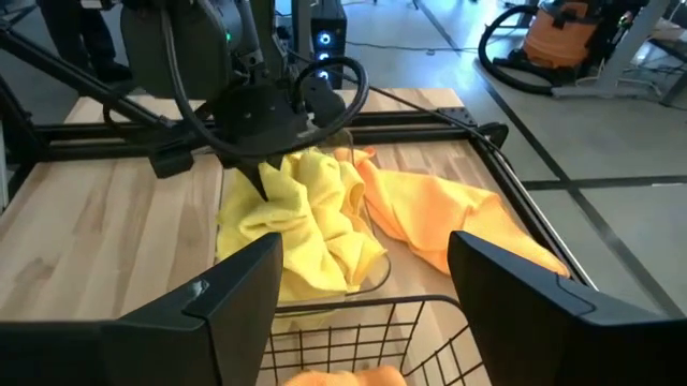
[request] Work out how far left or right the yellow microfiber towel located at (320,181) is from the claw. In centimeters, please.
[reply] left: 3.3 centimetres
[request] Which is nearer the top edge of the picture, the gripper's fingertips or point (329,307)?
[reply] the gripper's fingertips
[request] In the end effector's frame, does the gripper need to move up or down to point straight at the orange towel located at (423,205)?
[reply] down
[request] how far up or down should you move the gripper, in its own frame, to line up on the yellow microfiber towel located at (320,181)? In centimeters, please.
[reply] down: 6.6 centimetres
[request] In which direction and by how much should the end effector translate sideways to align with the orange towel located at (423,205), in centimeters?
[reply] right: 10.3 centimetres
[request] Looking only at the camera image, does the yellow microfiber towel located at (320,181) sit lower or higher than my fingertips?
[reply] higher
